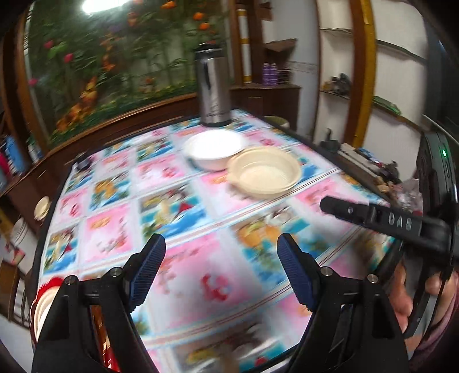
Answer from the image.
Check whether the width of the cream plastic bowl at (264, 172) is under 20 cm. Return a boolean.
true

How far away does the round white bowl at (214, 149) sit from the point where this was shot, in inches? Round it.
roughly 18 in

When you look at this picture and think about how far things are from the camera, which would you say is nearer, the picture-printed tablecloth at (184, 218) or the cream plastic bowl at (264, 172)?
the picture-printed tablecloth

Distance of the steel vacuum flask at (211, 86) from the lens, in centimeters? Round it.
roughly 52 cm

